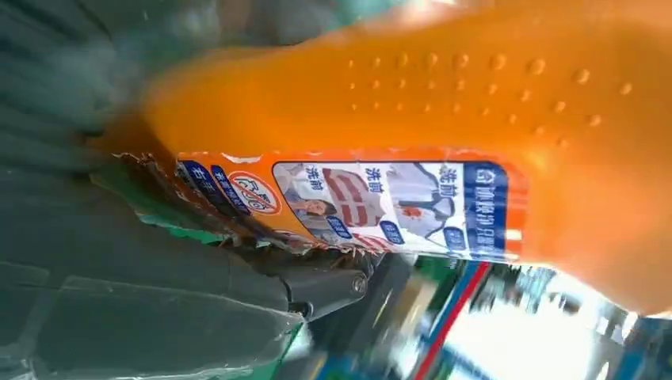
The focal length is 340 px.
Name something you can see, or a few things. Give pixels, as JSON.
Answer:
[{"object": "back label", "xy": [357, 199]}]

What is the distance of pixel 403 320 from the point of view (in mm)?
915
